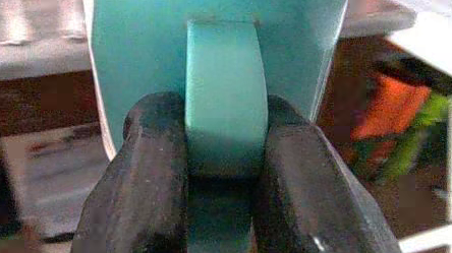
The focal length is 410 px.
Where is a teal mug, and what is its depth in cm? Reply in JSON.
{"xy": [215, 6], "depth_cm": 8.5}
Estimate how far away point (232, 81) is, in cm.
7.6
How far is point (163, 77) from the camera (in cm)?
9.9
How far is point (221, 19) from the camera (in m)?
0.087
